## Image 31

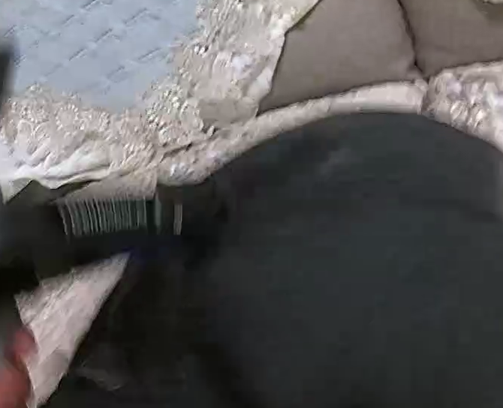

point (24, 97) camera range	70.4 cm
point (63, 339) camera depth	34.0 cm
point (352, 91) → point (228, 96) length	15.0 cm
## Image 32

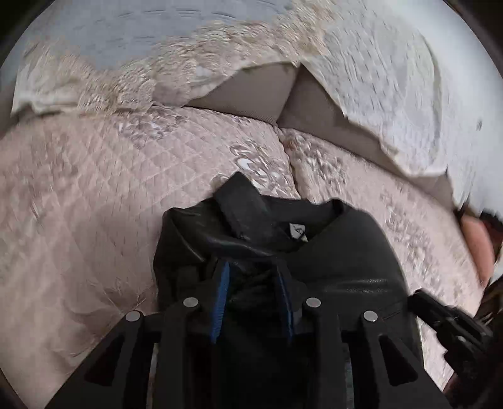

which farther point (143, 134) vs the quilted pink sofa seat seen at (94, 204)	point (143, 134)
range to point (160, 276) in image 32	11.7 cm
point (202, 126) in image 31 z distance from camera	59.7 cm
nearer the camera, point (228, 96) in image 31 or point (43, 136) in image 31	point (228, 96) in image 31
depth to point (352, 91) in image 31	55.5 cm
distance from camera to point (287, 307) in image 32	7.6 cm
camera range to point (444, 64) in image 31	52.1 cm
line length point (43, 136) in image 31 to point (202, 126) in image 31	28.8 cm
